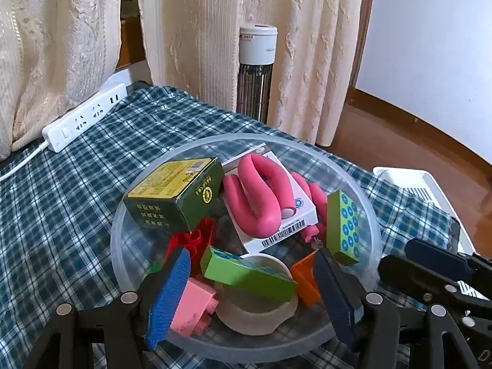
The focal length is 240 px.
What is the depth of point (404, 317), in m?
0.064
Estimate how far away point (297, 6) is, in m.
0.585
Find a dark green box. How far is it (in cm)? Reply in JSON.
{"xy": [179, 192], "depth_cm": 16.1}
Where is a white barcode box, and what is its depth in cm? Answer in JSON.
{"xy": [306, 216], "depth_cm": 17.7}
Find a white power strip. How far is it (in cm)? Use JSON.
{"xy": [59, 132], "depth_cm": 28.2}
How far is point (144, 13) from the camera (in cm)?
35.6
